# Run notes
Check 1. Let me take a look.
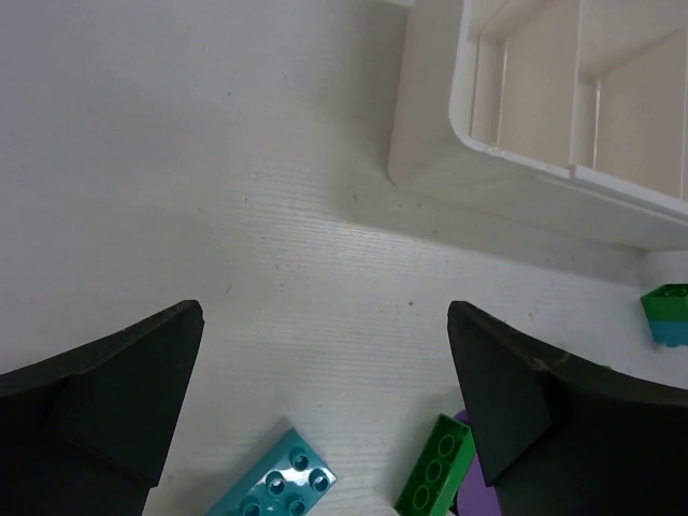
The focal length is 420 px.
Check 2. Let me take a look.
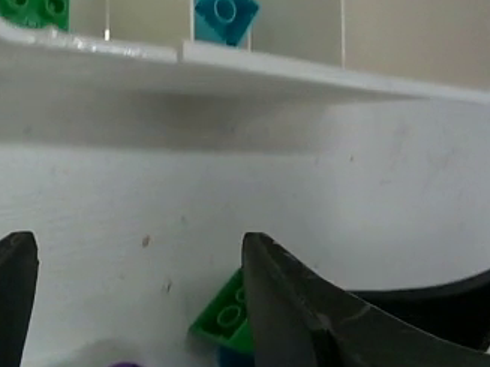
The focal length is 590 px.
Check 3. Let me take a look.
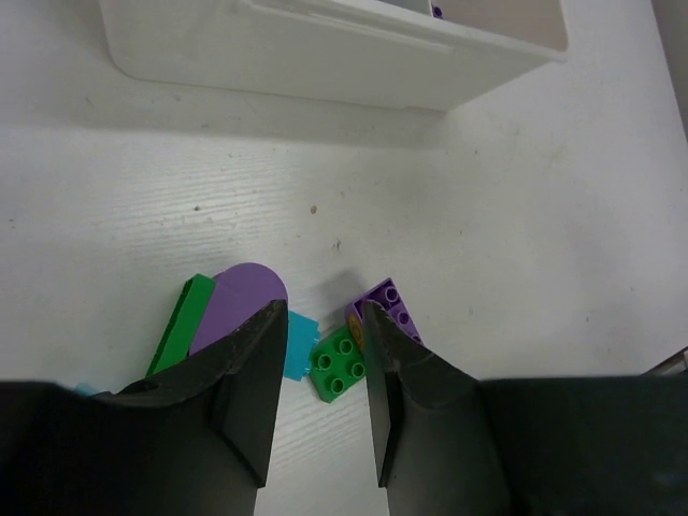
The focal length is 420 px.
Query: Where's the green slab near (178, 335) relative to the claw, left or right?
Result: Left.
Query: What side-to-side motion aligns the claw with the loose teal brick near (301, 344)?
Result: Left 0.017 meters.
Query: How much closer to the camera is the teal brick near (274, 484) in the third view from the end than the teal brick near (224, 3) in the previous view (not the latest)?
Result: 0.071 meters.
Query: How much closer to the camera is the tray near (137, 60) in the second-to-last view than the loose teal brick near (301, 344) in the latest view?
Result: 0.030 meters.
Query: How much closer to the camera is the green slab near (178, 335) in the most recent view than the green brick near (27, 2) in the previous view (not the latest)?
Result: 0.039 meters.
